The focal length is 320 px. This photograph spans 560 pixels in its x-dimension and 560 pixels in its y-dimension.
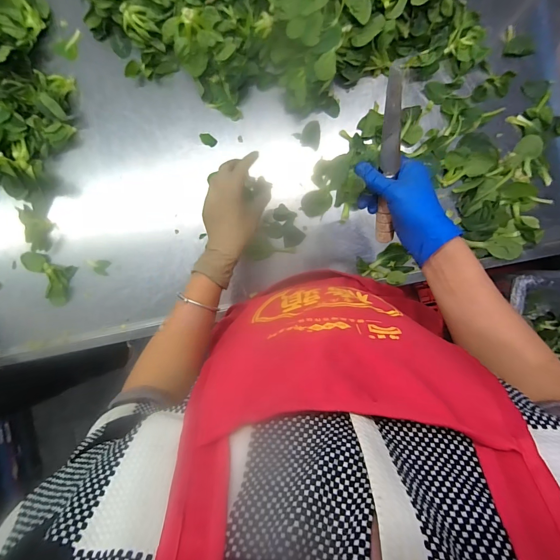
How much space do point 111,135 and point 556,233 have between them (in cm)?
94.4

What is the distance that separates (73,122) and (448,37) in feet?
2.18

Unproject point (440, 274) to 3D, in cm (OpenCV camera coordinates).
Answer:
(18.5, -0.6, 37.8)

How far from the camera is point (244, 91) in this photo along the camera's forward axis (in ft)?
1.82

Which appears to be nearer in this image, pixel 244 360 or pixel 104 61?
pixel 244 360

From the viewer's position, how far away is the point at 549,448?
18.0cm

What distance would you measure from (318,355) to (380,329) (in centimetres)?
8.2

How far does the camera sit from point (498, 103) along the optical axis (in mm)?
540

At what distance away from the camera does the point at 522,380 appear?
333mm

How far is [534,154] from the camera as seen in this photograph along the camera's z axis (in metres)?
0.53

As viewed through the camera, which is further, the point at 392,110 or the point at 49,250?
the point at 49,250

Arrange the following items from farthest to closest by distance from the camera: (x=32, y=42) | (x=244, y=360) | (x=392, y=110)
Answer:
(x=32, y=42), (x=392, y=110), (x=244, y=360)

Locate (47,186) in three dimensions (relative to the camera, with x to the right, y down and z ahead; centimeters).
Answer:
(-42.9, -17.2, 58.0)

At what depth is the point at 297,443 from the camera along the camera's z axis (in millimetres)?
184

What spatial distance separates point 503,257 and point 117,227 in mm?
663

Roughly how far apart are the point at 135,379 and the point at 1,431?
1.23 meters

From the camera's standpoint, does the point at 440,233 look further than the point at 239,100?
No

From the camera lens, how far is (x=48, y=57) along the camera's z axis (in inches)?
22.82

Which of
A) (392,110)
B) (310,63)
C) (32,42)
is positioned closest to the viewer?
(392,110)

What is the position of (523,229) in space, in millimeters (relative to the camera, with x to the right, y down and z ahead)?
(402, -84, 542)

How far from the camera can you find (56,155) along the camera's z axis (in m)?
0.58

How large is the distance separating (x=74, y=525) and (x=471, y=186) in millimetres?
636

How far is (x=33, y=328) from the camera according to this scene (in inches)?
23.55
